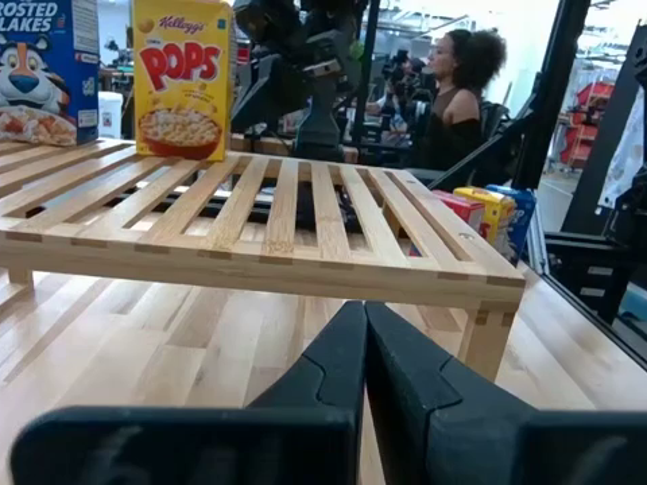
1. Please indicate whether the blue cereal box seen at (35,42) is to the left or right of the robot's gripper in the image.
left
2. Based on this photo, does the end effector appear left of the yellow box seen at (182,31)? (Y/N)
N
3. Would the fingertips move past the blue cereal box seen at (35,42) with the gripper advancing 0.6 m? (Y/N)
Y
4. Which vertical direction in the frame moves the gripper toward the yellow box seen at (182,31)?
up
